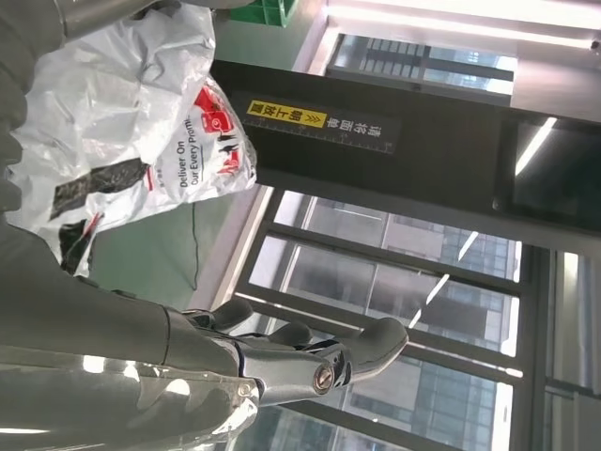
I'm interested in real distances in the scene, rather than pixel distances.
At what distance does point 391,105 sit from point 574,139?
0.182 m

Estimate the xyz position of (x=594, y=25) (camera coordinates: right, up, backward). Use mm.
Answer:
(2216, 1503, -3049)

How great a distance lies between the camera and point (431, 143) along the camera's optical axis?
411 millimetres

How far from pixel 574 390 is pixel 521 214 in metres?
2.461

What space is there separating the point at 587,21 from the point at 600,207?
3.631 meters

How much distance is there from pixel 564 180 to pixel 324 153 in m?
0.230

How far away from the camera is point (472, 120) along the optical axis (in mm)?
416

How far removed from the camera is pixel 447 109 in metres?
0.425

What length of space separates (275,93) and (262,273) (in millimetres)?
2558

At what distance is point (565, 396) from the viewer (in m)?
2.223

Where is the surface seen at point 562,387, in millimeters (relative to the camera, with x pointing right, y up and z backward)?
(1470, -912, -2250)

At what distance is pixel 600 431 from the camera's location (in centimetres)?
205.2

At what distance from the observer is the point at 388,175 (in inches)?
15.89

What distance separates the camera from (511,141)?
401mm

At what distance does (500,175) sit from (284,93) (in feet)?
0.810

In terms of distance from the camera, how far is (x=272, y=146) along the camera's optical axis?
437 millimetres

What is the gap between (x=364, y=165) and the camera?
412 mm

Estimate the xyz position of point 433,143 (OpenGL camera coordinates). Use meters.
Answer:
(0.134, 0.083, -0.411)
